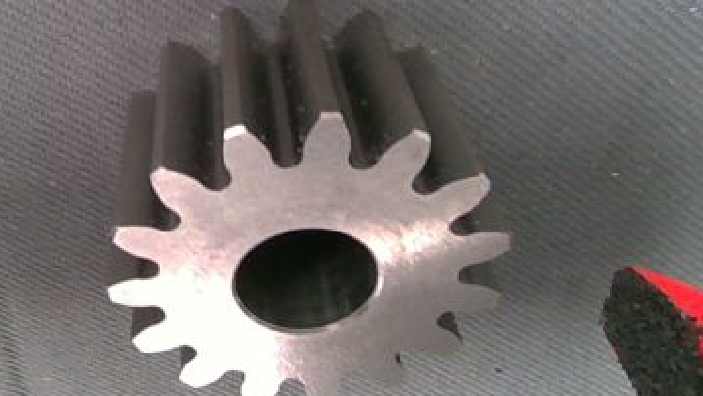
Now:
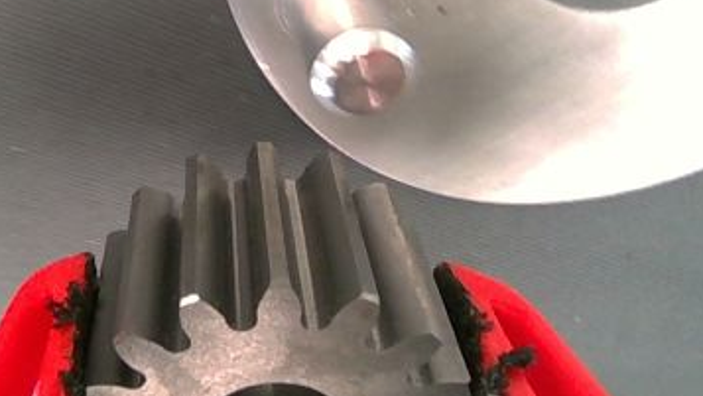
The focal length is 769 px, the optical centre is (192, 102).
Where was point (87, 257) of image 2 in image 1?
on the gripper
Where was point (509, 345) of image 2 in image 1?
on the gripper
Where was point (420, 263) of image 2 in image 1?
on the gripper
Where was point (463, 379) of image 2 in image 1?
on the gripper
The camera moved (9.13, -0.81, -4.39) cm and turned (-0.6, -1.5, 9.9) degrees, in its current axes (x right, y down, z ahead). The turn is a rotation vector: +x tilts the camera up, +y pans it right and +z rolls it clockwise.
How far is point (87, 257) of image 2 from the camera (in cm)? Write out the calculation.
In image 1: it moves with the camera, so can't triangulate
Depth by eye: about 8.9 cm
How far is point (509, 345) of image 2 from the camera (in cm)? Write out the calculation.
In image 1: it moves with the camera, so can't triangulate
Depth by eye: about 7.7 cm
